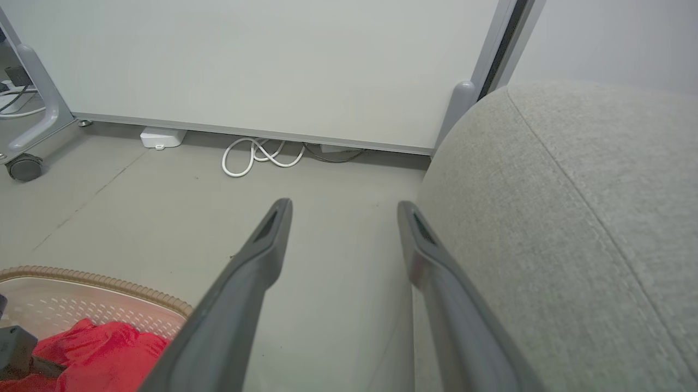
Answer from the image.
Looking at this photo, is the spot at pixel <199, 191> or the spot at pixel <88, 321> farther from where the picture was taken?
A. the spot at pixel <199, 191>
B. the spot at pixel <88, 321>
A. the spot at pixel <199, 191>
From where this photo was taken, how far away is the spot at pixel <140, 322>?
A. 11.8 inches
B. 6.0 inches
A. 11.8 inches
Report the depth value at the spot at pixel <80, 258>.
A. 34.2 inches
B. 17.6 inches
B. 17.6 inches
